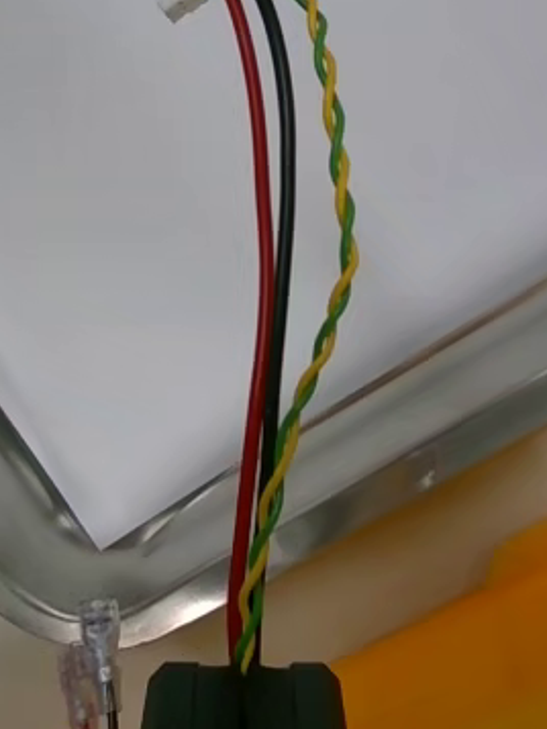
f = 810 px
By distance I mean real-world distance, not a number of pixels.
Please determine how far apart point x=168, y=603 and point x=88, y=270 are.

0.089 meters

Estimate depth: point x=343, y=417.

0.215 meters

How far does the camera sit from point x=168, y=603?

0.212 meters

What's the depth to point x=411, y=566?

0.237 meters

What is the distance between the camera and point x=88, y=270?

0.215 meters

How far back from the lens is point x=423, y=378?

0.207 meters

Any idea how far point x=423, y=378 is from point x=343, y=417?

0.023 meters

